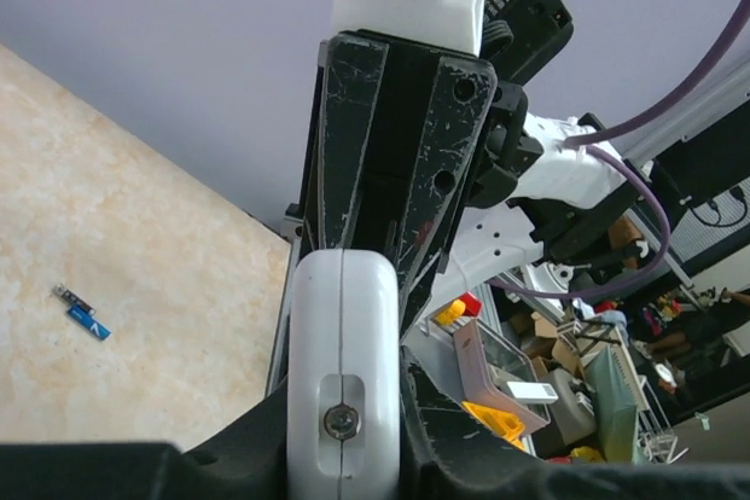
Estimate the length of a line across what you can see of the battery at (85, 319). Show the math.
Real span ~ 4.4 cm
Opposite edges: (70, 307), (107, 336)
Apparent span = sqrt((107 - 70)**2 + (336 - 307)**2) = 47 px
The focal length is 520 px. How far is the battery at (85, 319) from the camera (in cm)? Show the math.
Distance = focal length * real span / apparent span = 520 * 4.4 / 47 = 48.7 cm
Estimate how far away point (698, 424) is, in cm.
357.7
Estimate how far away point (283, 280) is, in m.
0.768
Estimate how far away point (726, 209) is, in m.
0.958
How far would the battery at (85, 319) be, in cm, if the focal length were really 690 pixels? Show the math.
Distance = focal length * real span / apparent span = 690 * 4.4 / 47 = 64.6 cm
